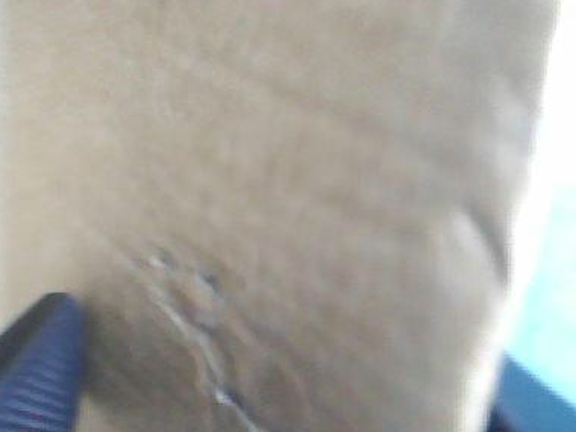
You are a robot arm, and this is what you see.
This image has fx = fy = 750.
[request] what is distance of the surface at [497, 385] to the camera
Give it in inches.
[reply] I'd say 3.8 inches.
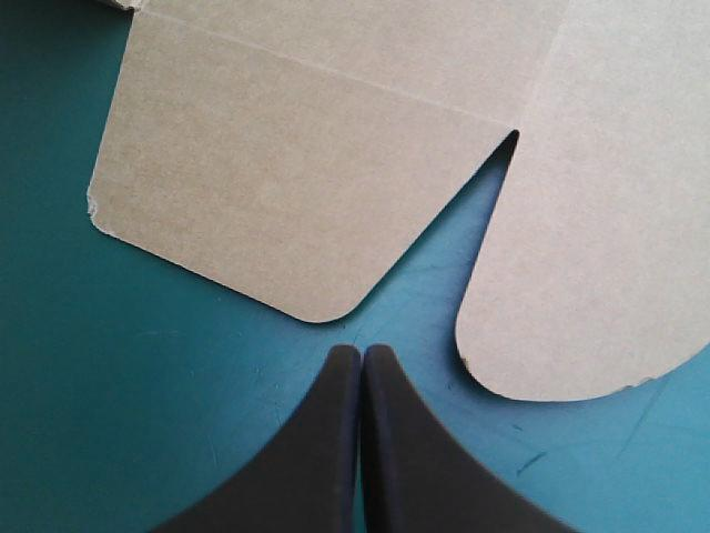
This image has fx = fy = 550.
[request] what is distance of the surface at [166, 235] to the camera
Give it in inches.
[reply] I'd say 8.3 inches.
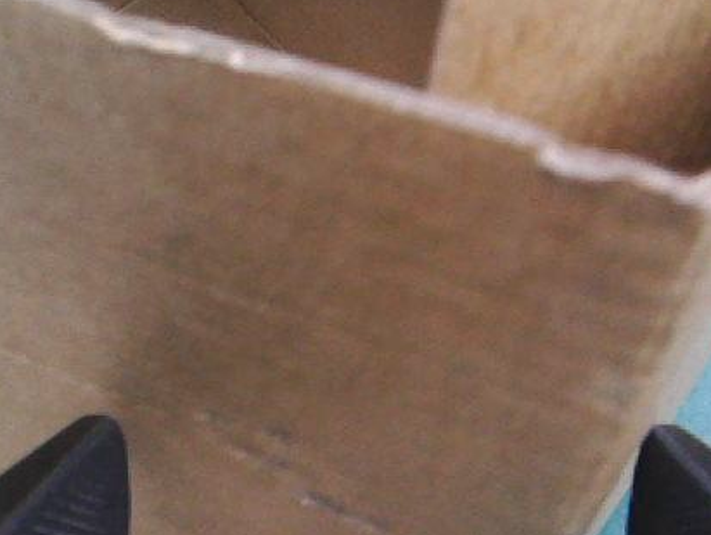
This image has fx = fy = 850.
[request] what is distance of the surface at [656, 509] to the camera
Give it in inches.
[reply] I'd say 4.3 inches.
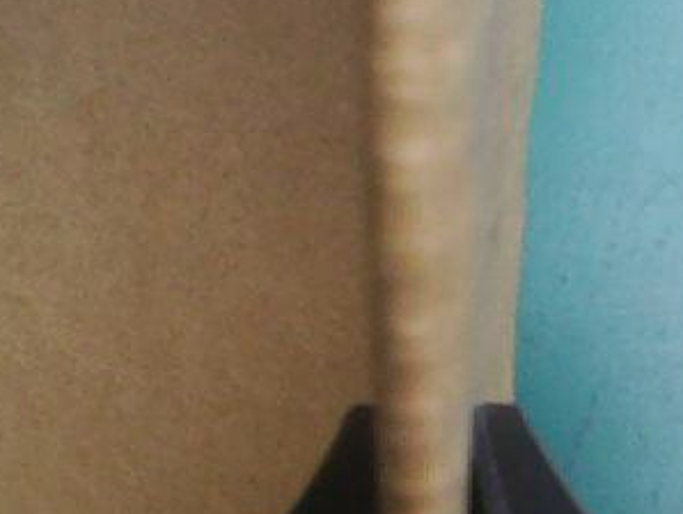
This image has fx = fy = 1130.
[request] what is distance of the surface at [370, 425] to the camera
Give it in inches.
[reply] I'd say 4.5 inches.
